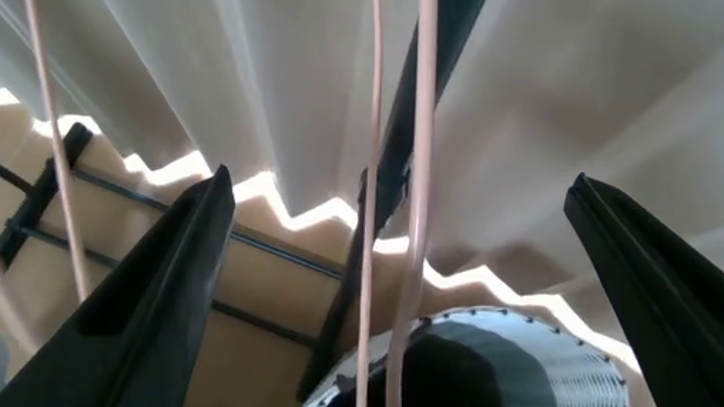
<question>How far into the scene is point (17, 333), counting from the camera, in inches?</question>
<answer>37.9 in</answer>
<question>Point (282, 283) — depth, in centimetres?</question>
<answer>103.0 cm</answer>
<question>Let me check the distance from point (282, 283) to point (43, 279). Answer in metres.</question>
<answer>0.504 m</answer>
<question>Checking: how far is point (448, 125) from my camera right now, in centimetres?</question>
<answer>58.6 cm</answer>
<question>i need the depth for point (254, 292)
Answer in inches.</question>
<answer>40.2 in</answer>
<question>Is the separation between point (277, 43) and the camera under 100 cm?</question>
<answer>yes</answer>
